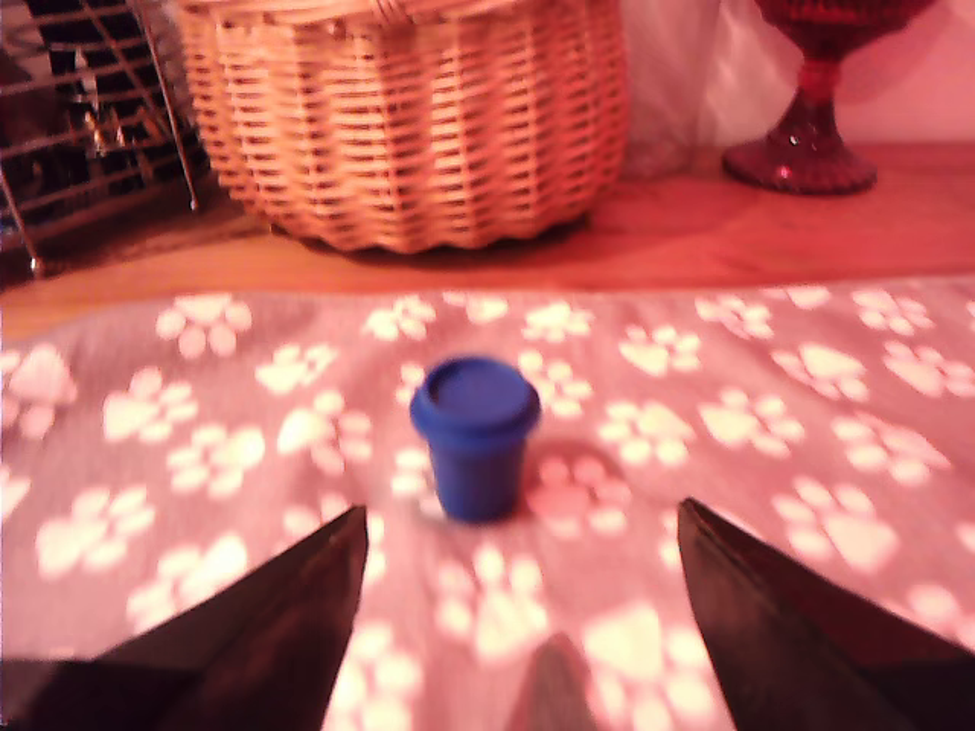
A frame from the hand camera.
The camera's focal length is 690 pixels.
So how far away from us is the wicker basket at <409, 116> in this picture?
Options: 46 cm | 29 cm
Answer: 29 cm
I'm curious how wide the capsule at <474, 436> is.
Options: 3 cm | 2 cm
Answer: 3 cm
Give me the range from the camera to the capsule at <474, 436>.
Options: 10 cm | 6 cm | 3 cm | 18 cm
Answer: 18 cm
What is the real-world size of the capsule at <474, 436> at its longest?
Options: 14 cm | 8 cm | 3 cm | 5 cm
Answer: 5 cm
